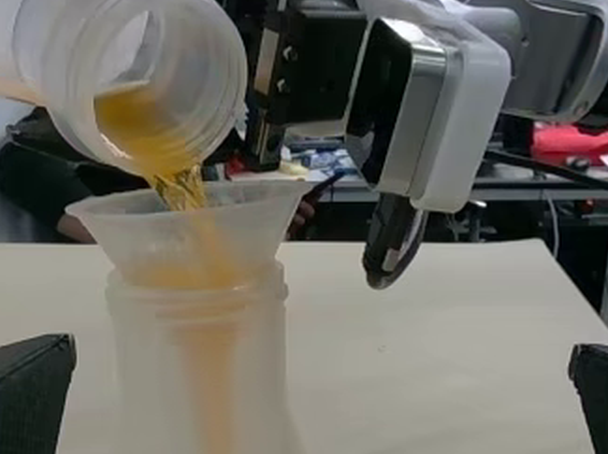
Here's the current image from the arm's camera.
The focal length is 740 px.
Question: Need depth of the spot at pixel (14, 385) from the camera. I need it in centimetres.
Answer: 8 cm.

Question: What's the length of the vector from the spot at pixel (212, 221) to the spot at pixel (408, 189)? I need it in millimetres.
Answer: 79 mm.

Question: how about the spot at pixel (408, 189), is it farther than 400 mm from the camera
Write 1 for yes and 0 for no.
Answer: 0

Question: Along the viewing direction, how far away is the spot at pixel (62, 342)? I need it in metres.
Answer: 0.10 m.

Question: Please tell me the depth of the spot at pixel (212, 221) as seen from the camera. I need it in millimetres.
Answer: 160 mm.

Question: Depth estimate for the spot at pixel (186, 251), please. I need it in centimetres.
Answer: 16 cm.

